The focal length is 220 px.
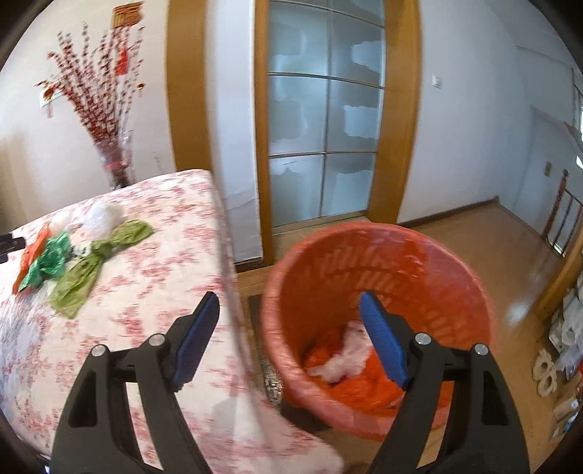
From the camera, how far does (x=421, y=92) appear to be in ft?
3.43

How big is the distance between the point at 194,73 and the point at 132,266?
0.82 meters

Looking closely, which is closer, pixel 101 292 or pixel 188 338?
pixel 188 338

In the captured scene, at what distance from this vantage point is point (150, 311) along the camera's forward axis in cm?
17.9

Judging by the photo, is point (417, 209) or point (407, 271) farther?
point (417, 209)

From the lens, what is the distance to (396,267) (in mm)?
331

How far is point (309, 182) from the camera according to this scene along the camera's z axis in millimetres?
1503

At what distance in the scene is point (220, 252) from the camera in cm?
26.7

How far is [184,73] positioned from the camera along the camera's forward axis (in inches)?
24.70

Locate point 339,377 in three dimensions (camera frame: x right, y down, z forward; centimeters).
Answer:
(8.4, 23.6, 32.0)

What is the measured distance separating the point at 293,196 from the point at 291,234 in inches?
10.66

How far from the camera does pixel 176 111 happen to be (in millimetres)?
711

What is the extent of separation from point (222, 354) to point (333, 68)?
4.952 ft

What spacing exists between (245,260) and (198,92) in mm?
922

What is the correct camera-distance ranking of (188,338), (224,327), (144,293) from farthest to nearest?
(144,293), (224,327), (188,338)

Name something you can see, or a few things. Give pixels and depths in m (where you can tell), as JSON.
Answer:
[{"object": "frosted glass door", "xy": [324, 120]}, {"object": "orange basket", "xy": [401, 255], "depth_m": 0.319}]

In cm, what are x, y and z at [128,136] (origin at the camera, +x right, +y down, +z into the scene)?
(-48.1, -30.4, 48.7)

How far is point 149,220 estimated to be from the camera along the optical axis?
12.55 inches
